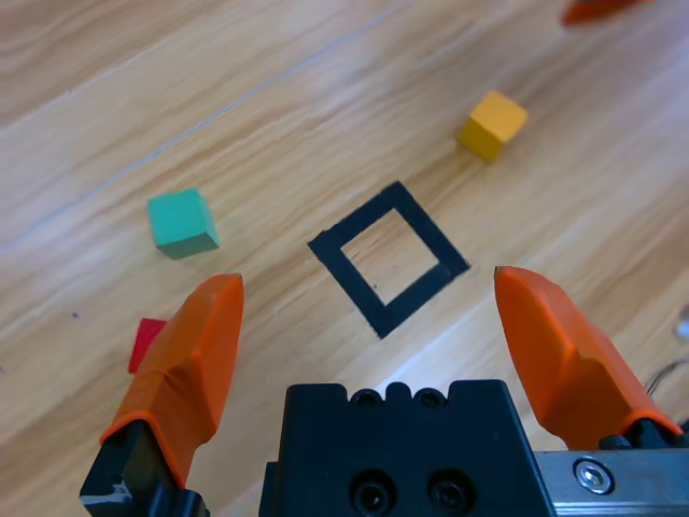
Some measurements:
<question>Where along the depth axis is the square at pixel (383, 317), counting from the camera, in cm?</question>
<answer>The square at pixel (383, 317) sits about 35.4 centimeters away.</answer>
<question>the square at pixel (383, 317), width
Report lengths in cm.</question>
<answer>Roughly 9.9 centimeters.</answer>
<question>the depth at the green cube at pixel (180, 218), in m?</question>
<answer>It's about 0.328 meters away.</answer>
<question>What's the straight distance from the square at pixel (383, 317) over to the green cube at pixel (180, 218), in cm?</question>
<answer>Best guess: 18.1 centimeters.</answer>
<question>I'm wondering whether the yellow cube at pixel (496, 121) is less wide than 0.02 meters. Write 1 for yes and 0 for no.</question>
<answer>0</answer>
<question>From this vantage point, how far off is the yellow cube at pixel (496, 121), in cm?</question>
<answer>It's 36.3 centimeters away.</answer>
